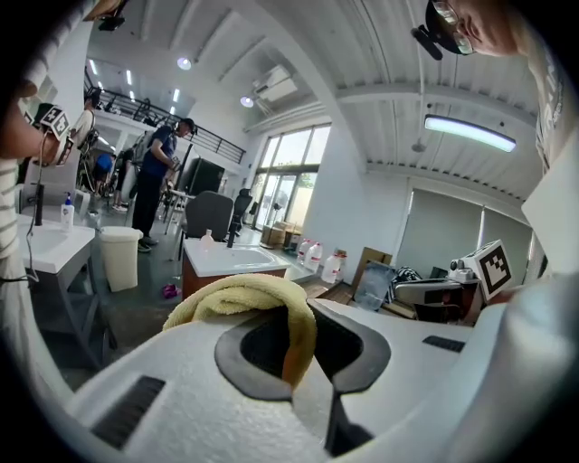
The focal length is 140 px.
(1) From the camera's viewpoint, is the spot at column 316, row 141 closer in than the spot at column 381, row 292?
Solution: no
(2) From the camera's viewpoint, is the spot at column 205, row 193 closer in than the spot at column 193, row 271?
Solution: no
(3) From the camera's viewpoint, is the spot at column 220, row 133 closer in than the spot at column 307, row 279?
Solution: no
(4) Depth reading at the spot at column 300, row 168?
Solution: 4.42 metres
